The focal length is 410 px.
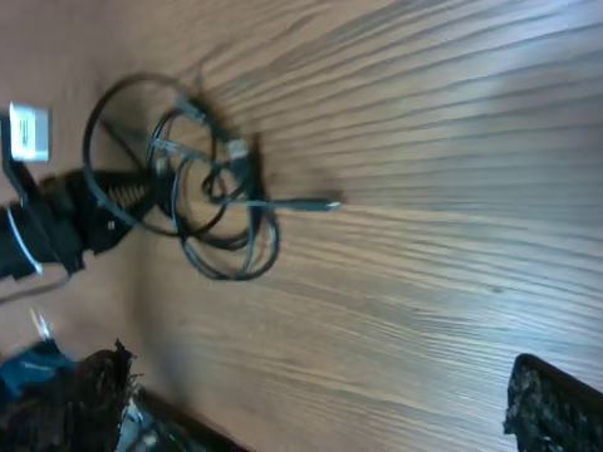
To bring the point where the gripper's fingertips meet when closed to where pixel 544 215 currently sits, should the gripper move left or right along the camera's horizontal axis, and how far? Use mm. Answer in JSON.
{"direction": "right", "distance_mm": 117}

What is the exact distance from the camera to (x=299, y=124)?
273 millimetres

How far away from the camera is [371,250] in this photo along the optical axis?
27.8 cm

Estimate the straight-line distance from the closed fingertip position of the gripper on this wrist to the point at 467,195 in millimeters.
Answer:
160

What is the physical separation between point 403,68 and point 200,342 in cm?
41.0

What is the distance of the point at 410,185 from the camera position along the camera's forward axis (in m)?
0.239

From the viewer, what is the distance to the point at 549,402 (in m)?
0.077

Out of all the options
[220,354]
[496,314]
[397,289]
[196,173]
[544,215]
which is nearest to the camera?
[544,215]

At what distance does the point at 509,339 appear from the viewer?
238 millimetres

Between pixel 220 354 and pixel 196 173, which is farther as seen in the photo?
pixel 220 354

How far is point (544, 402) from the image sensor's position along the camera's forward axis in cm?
7.8

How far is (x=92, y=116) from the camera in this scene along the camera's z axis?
43.7 cm

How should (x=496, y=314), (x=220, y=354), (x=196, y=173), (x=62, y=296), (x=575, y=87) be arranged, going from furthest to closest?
1. (x=62, y=296)
2. (x=220, y=354)
3. (x=196, y=173)
4. (x=496, y=314)
5. (x=575, y=87)

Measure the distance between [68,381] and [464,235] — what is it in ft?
0.679

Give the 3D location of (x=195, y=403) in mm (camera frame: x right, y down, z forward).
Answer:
(-153, 259, 601)

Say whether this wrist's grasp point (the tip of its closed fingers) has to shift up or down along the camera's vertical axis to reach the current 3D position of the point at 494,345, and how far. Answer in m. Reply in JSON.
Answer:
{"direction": "down", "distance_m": 0.040}

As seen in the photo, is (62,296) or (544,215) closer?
(544,215)

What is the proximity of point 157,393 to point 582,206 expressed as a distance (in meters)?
0.689

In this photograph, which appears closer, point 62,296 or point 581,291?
point 581,291

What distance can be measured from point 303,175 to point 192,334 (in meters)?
0.308

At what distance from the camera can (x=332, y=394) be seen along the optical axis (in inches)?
14.81

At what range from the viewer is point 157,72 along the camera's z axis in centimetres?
34.5

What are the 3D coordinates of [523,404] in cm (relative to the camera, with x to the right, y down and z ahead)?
(4.9, 3.9, 8.7)

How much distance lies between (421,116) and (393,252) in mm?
92

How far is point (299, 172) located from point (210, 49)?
0.110 m

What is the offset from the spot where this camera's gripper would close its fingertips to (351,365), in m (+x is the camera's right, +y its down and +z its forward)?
(0.037, 0.084, 0.247)

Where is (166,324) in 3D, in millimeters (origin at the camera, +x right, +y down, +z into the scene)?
(-177, 130, 547)
